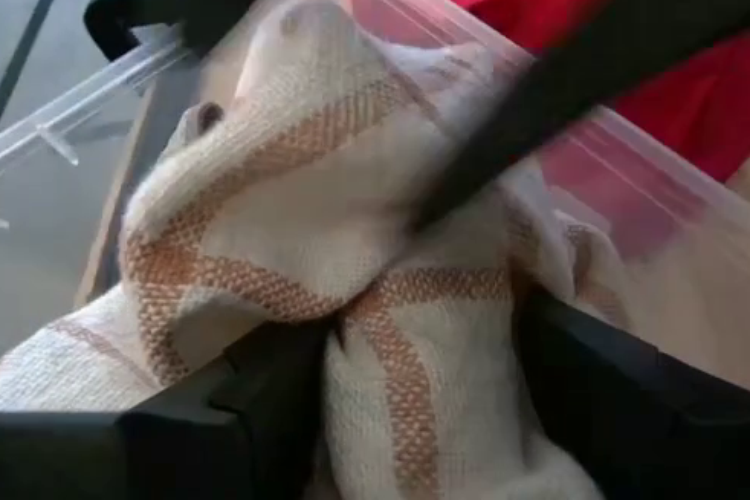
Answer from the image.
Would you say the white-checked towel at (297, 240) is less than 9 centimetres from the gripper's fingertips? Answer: yep
